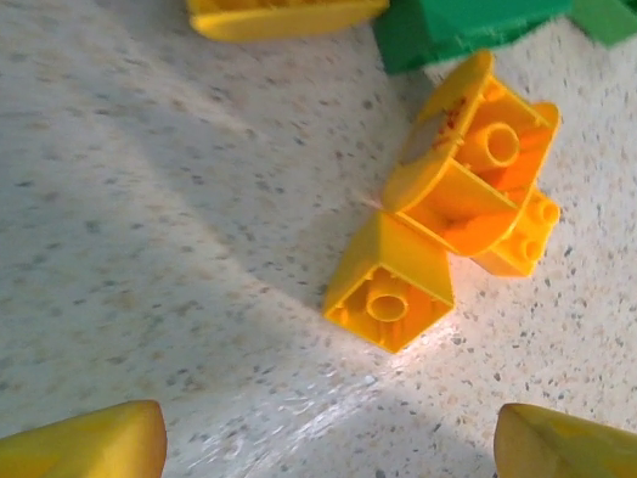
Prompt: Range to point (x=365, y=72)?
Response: 178mm

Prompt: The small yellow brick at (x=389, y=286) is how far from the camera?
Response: 151mm

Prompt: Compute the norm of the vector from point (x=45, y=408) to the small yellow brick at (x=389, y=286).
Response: 110mm

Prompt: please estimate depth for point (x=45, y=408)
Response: 138mm

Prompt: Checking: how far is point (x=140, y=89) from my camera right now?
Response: 152mm

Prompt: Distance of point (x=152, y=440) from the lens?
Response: 87mm

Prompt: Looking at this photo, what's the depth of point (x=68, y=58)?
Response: 146mm

